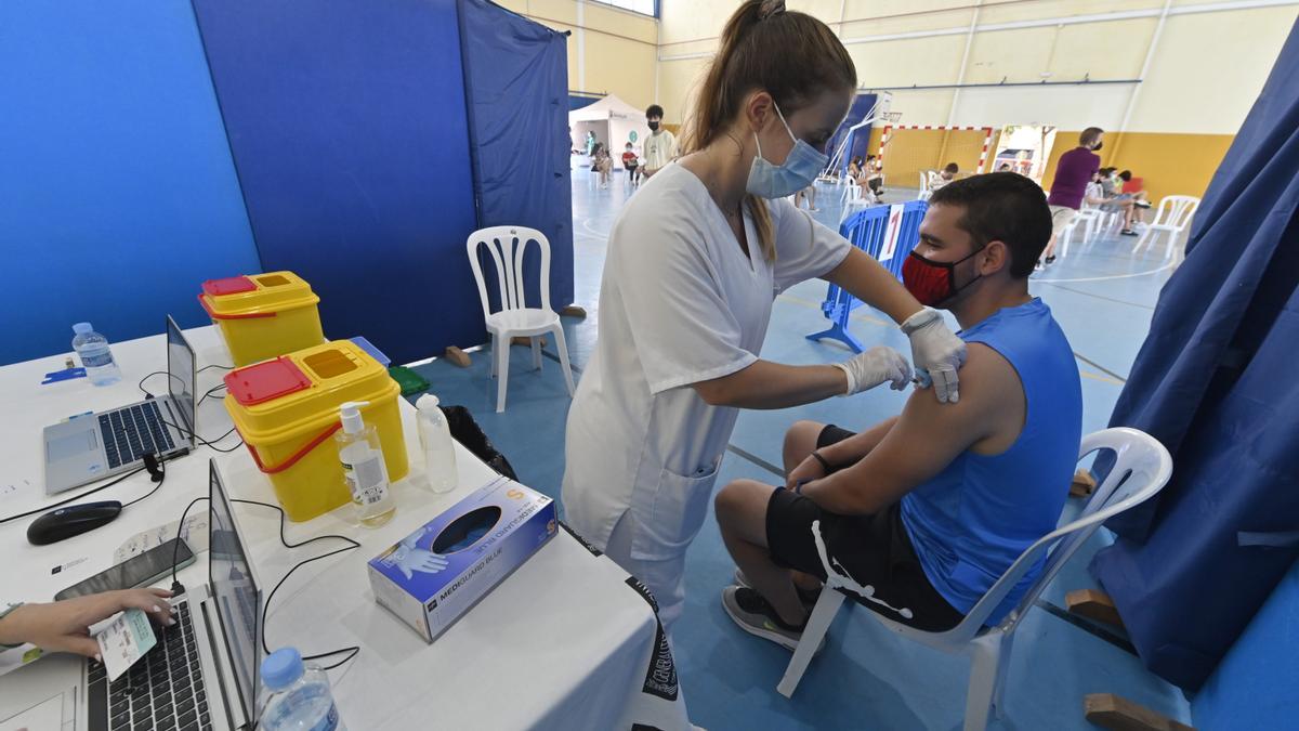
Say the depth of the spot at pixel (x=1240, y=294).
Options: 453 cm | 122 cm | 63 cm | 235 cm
122 cm
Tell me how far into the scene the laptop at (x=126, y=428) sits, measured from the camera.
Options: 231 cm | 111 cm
111 cm
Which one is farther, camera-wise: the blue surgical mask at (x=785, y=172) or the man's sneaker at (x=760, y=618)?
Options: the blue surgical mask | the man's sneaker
the man's sneaker
